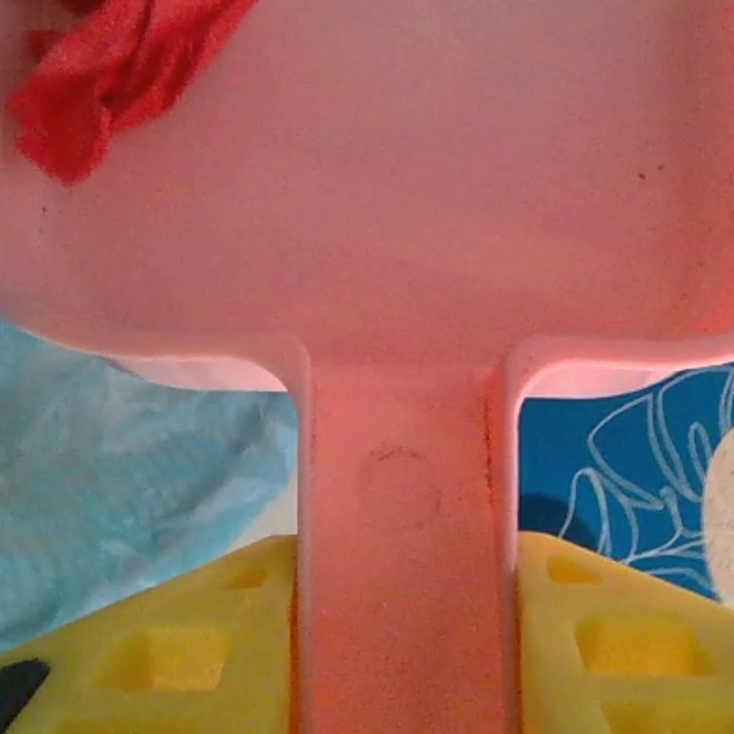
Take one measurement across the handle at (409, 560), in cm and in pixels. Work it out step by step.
True span ≈ 2.3 cm
Edges: (300, 560), (512, 560)
Span in the image = 512 - 300 = 212 px
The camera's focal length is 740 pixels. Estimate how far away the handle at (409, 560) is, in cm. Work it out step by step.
Distance = focal length * true span / span in the image = 740 * 2.3 / 212 = 8.0 cm
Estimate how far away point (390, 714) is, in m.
0.08
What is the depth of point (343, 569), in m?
0.08
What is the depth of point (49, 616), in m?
0.11
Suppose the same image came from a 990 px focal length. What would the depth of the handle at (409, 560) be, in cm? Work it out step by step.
Distance = focal length * true span / span in the image = 990 * 2.3 / 212 = 10.7 cm
